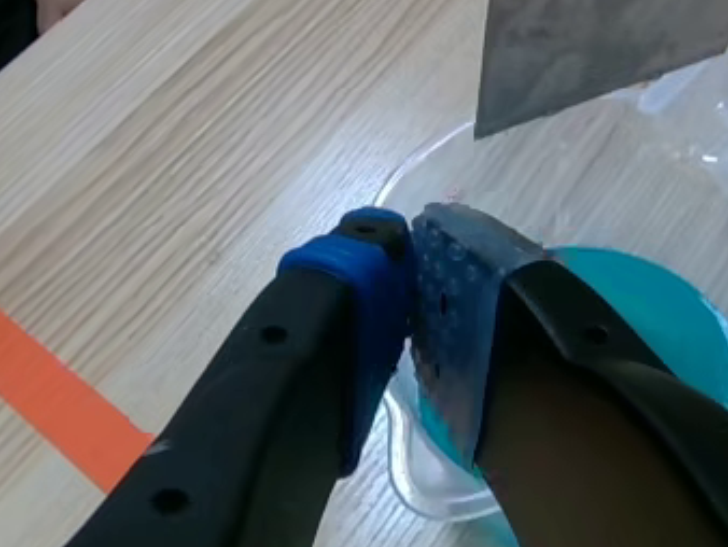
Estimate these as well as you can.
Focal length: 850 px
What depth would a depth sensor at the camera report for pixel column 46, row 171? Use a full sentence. Pixel column 46, row 171 appears at a camera distance of 12.8 inches.
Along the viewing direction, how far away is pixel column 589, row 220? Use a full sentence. Along the camera's viewing axis, pixel column 589, row 220 is 10.6 inches out.
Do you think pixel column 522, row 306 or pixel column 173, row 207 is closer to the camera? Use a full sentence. Depth-wise, of pixel column 522, row 306 and pixel column 173, row 207, the nearer is pixel column 522, row 306.
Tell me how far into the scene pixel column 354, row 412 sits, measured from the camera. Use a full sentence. From the lens, pixel column 354, row 412 is about 4.3 inches away.
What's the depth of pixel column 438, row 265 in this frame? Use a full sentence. Measured from the camera, pixel column 438, row 265 is 4.5 inches away.
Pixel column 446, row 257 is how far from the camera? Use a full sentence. Relative to the camera, pixel column 446, row 257 sits at a depth of 4.4 inches.
